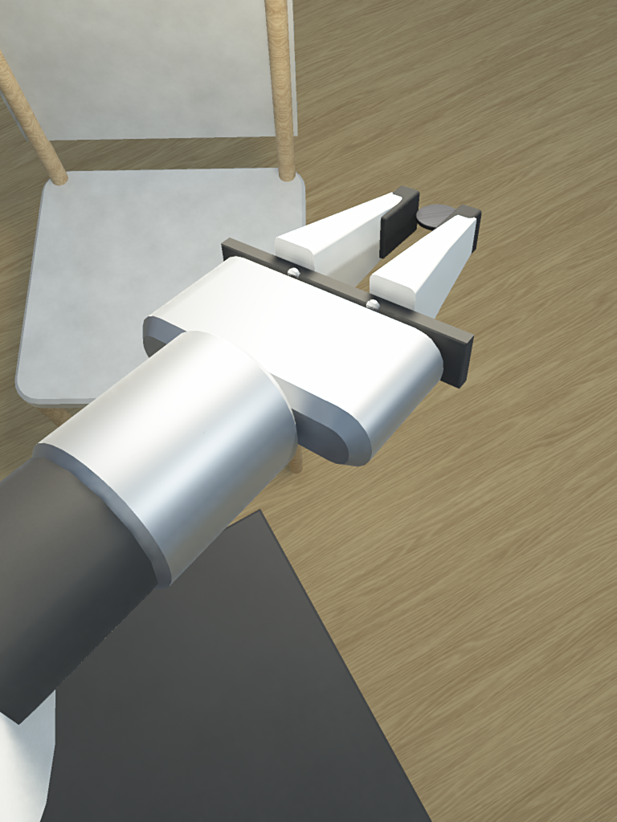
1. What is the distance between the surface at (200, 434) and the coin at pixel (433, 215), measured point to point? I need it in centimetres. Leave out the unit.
16.1
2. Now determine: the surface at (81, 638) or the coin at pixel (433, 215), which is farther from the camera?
coin at pixel (433, 215)
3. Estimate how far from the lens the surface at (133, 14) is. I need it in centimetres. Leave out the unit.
86.3
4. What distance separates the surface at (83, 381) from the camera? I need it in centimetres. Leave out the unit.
103.3
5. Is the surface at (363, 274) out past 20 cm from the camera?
yes
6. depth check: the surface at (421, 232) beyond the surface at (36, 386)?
yes
